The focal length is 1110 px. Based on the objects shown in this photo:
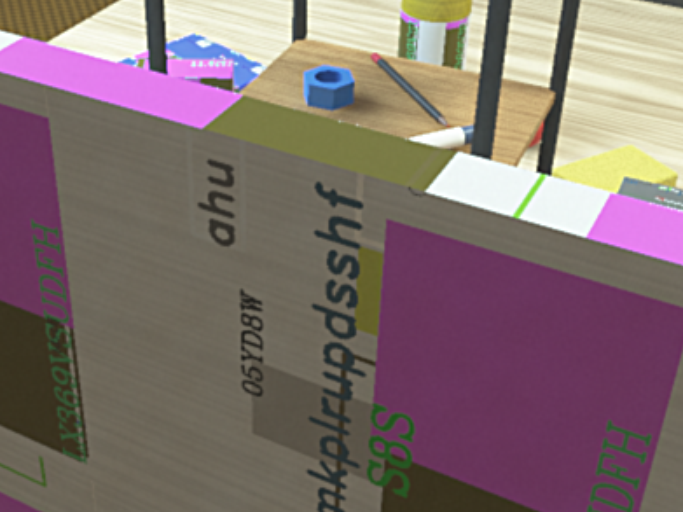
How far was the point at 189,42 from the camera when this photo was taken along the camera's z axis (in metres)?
1.35

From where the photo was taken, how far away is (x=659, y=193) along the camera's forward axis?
1.04 meters

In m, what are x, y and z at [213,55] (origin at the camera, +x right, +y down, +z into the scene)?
(-0.155, -0.244, 1.329)

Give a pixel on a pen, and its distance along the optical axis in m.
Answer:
(409,89), 0.928 m

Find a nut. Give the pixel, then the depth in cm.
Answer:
(329, 88), 89.6 cm

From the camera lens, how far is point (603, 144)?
127.4 cm

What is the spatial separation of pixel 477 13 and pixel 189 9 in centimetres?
40.8

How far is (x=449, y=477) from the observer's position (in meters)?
0.29

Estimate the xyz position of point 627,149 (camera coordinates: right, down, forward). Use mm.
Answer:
(305, -115, 1203)

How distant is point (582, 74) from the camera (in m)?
1.42

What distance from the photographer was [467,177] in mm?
253

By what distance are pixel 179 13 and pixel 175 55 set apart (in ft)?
0.78

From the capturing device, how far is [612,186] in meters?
1.14

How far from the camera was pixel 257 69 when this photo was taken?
1.30 metres
